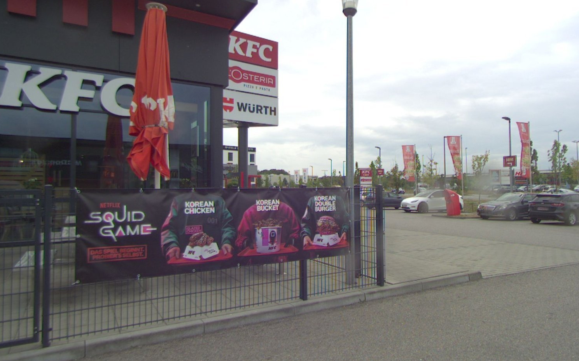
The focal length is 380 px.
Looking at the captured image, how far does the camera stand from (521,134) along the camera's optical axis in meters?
27.7

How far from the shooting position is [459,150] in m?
35.5

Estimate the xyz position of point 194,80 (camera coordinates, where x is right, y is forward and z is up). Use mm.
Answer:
(-2640, 10729, 2677)

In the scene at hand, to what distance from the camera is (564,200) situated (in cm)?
1681

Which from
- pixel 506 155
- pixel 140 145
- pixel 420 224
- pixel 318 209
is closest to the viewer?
pixel 318 209

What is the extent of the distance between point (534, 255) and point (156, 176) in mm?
7486

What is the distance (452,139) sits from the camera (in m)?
35.3

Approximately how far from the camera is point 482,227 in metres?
13.8

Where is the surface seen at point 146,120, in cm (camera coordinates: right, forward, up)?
(-227, 618, 92)

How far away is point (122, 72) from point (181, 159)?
2096 inches

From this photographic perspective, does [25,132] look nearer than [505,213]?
Yes

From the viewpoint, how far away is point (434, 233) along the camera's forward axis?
37.8 feet

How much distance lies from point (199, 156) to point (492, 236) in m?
56.2

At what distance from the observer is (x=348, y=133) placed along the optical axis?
5.23 metres

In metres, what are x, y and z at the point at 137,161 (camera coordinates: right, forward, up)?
(-2.36, 6.05, 0.28)

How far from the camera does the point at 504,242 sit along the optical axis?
9569 millimetres

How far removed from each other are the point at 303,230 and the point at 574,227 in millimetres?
14204

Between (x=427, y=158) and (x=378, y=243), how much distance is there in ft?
103

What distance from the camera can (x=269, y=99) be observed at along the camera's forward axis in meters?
48.3

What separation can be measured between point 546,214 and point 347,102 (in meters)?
16.1

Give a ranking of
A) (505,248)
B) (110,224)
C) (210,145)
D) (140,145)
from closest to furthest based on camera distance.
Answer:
(110,224) < (140,145) < (505,248) < (210,145)

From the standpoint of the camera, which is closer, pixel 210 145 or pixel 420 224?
pixel 210 145

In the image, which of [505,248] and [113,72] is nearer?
[505,248]
